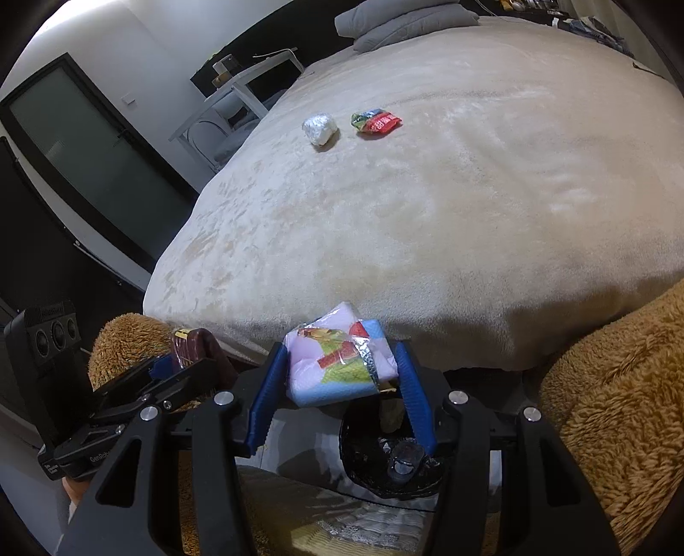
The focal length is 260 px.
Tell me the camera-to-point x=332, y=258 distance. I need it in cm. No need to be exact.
24 centimetres
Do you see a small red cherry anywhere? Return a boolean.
false
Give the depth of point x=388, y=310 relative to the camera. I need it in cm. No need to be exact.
20 centimetres
